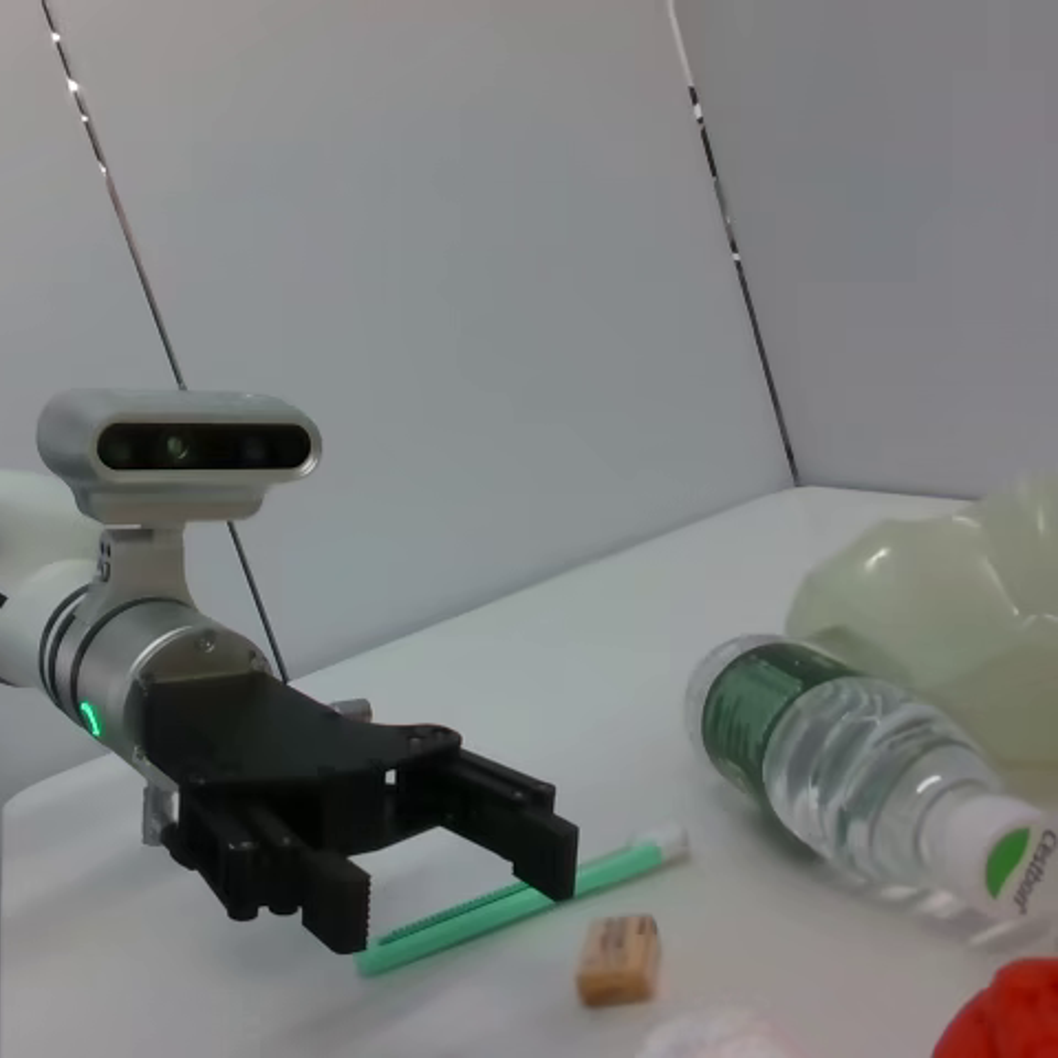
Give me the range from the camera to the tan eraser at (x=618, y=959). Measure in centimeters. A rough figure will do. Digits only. 42
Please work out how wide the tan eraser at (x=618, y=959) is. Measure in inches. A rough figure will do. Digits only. 1
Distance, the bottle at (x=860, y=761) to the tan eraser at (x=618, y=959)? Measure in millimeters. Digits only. 97
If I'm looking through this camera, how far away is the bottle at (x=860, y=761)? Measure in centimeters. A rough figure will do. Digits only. 41
